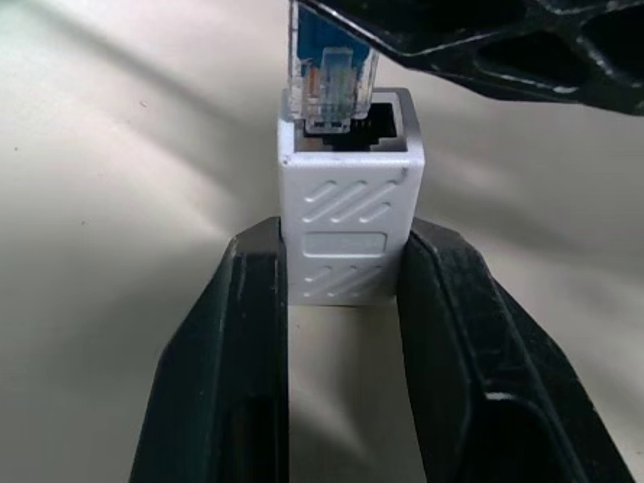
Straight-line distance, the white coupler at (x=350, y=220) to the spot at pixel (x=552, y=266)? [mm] 52 mm
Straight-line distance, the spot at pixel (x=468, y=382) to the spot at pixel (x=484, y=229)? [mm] 59 mm
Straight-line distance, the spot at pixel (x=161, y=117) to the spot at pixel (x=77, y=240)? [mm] 35 mm
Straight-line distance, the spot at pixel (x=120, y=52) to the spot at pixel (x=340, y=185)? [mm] 81 mm
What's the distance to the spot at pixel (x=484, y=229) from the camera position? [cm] 11.8 cm
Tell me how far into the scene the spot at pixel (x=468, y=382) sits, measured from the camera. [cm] 6.4 cm
